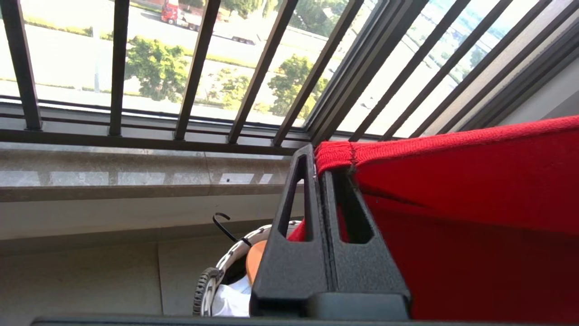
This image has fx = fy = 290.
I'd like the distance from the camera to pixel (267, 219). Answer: 36.9 inches
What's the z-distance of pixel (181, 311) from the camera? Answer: 30.4 inches
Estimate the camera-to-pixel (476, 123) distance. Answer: 48.1 inches
